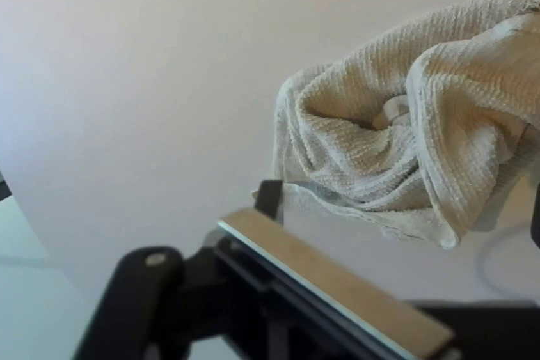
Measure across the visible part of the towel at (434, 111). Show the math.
Physical span ≈ 15.3 cm
Edge pixels: (396, 28), (480, 211)
Span in the image = √((480 - 396)² + (211 - 28)²) = 201 px
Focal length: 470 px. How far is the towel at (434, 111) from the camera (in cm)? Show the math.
Distance from the camera = focal length · physical span / span in the image = 470 · 15.3 / 201 = 35.8 cm
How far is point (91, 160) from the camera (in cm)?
60.6
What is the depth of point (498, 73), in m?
0.338
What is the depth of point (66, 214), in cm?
67.7
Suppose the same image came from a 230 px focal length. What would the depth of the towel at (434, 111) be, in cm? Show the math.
Distance from the camera = focal length · physical span / span in the image = 230 · 15.3 / 201 = 17.5 cm
